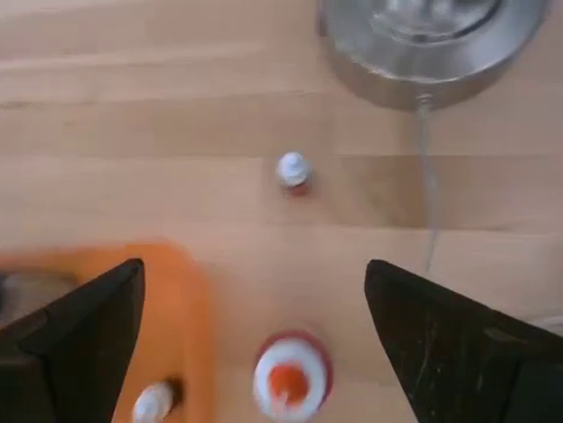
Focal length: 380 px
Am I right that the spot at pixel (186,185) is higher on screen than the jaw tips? yes
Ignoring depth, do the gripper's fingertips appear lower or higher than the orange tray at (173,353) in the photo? higher
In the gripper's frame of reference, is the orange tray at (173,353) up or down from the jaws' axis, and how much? 12.3 cm down
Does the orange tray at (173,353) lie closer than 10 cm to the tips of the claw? no
